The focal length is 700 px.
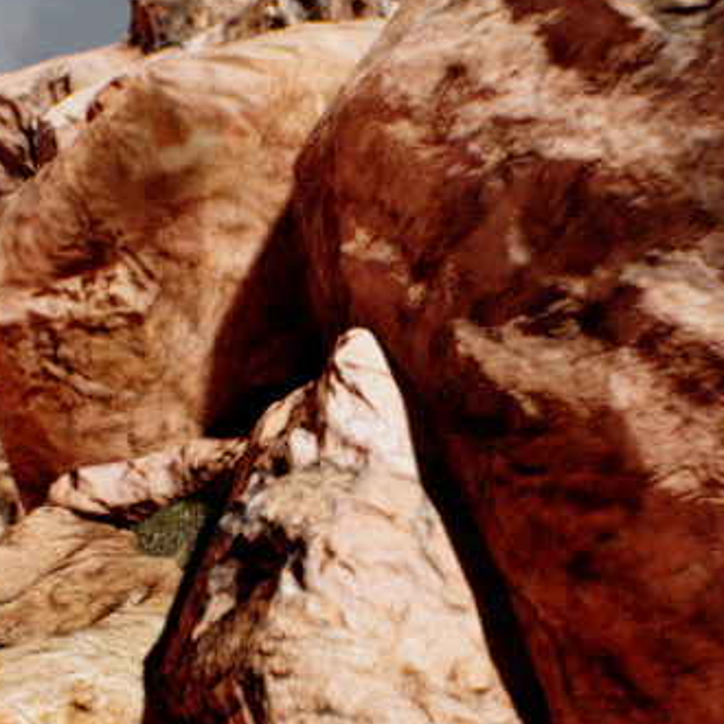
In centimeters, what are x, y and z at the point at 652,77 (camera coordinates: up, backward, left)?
(114, -311, -119)

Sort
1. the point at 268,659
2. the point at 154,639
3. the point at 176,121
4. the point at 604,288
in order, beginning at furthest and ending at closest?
1. the point at 176,121
2. the point at 154,639
3. the point at 604,288
4. the point at 268,659

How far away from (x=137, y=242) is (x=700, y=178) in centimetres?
381

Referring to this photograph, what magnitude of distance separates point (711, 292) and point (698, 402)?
1.45ft

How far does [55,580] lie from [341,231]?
115 inches

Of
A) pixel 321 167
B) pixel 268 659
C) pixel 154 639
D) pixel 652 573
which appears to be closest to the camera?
pixel 652 573

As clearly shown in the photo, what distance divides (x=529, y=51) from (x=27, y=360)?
4.03 metres

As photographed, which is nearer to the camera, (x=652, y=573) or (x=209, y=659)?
(x=652, y=573)

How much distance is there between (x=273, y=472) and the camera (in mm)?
3475

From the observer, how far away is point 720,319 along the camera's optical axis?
247 centimetres

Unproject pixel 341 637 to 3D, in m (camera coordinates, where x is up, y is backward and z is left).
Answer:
(-1.11, -2.67, 0.09)

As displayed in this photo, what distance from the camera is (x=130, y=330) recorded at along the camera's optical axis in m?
5.21

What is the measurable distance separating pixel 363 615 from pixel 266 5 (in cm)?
6282

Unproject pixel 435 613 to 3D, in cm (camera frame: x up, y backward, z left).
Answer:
(-105, -280, -30)

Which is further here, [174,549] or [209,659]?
[174,549]

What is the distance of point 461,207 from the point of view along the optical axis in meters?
3.60

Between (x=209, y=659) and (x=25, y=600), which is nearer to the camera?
(x=209, y=659)

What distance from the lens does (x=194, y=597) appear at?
339cm

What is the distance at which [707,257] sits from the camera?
8.91 feet

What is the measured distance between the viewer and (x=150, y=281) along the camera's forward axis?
207 inches

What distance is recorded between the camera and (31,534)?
4.88m

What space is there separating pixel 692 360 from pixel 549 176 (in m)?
1.16

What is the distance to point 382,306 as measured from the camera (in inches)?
154
